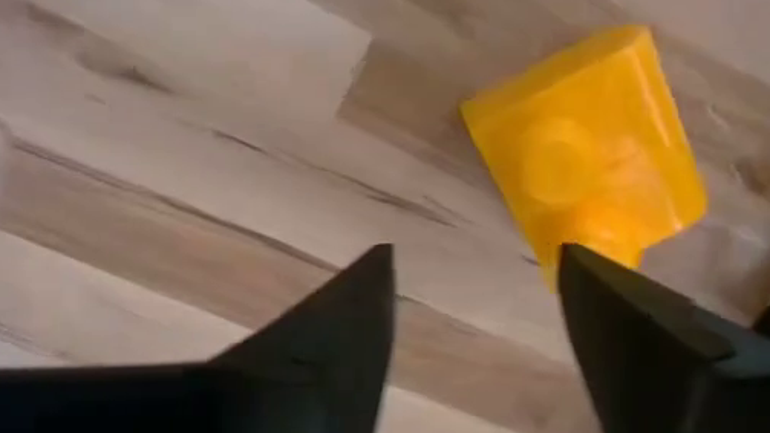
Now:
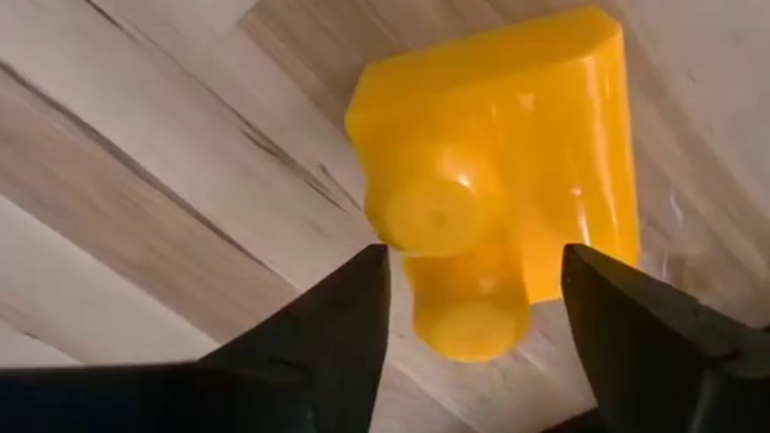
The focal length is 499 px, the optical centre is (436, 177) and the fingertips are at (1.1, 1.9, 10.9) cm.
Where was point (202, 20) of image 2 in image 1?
[309, 121]
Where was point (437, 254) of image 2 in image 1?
[564, 201]
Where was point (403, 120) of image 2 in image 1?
[507, 122]
